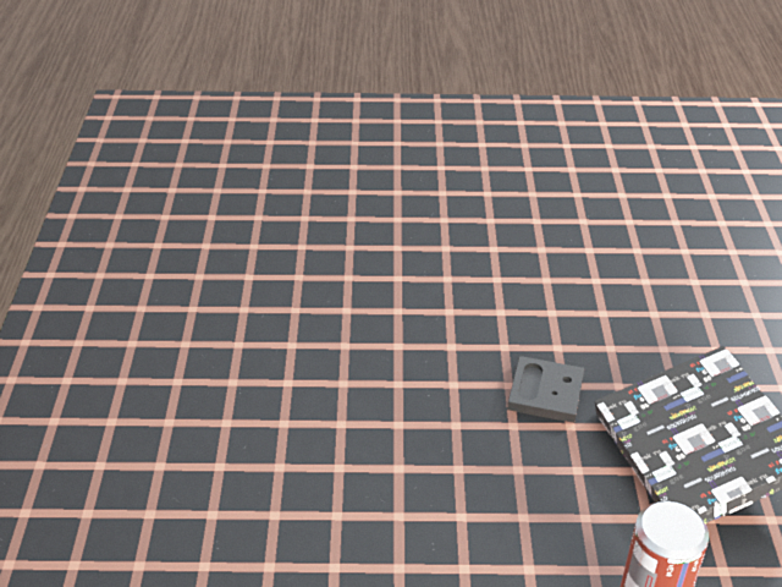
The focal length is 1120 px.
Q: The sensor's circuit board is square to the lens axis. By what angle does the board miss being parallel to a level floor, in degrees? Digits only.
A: 50
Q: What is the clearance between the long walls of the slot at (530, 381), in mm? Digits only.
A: 19
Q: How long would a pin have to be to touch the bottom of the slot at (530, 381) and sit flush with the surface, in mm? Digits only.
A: 6
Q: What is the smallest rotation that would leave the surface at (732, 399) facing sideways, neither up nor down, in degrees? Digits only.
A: 76
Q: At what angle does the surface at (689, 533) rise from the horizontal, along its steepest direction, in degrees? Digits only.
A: 0
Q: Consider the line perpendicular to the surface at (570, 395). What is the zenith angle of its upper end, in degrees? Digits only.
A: 0
